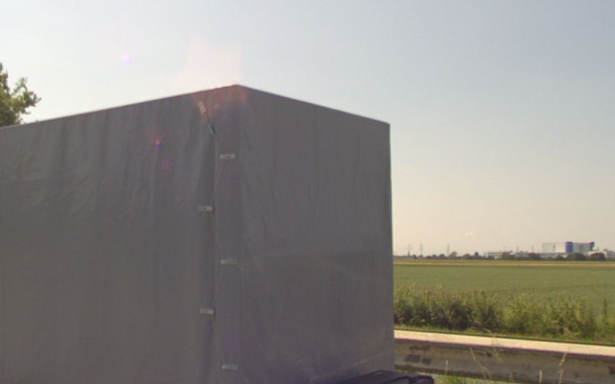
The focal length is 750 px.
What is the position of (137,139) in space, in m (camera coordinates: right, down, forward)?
(-0.72, -0.22, 3.13)

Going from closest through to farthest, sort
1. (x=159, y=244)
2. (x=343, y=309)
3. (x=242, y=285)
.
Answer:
1. (x=242, y=285)
2. (x=159, y=244)
3. (x=343, y=309)

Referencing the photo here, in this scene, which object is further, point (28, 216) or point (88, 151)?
point (28, 216)

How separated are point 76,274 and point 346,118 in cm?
144

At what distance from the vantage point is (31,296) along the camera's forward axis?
136 inches

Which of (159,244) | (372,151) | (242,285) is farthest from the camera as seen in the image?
(372,151)

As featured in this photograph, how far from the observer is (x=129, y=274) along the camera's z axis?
3.11 metres

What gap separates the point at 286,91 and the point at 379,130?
0.85 m

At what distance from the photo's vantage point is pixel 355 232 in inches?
141

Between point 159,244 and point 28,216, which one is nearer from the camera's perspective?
point 159,244

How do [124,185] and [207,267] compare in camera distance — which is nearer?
[207,267]

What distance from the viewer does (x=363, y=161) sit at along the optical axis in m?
3.75

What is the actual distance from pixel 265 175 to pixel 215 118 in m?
0.29

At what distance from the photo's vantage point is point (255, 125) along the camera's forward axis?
2952 mm

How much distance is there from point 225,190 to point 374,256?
1.11 m

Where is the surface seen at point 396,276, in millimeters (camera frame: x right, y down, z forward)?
(444, 423, 3927)

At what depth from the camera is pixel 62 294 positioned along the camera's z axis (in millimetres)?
3320

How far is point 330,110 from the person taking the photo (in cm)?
348

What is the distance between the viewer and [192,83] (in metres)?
3.02

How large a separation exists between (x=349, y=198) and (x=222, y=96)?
0.95 m

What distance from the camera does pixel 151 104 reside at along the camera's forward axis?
312cm

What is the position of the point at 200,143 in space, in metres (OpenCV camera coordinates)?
(-0.42, -0.19, 2.96)

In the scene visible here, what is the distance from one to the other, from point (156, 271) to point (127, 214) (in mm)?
293
